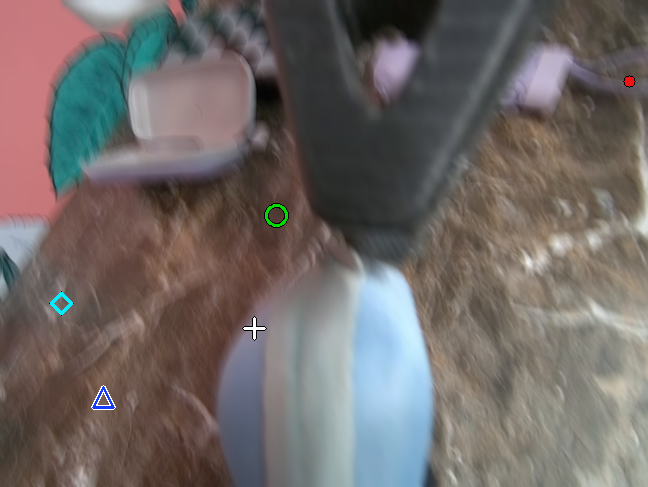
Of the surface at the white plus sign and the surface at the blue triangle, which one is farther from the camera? Of the surface at the blue triangle and the surface at the white plus sign, the one with the larger depth is the surface at the blue triangle.
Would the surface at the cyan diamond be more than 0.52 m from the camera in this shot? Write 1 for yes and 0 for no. 0
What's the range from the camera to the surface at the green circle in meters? The surface at the green circle has a depth from the camera of 0.324 m.
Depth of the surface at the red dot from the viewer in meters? The image puts the surface at the red dot at a depth of 0.269 m.
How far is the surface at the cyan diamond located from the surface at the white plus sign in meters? The distance from the surface at the cyan diamond to the surface at the white plus sign is 0.407 m.
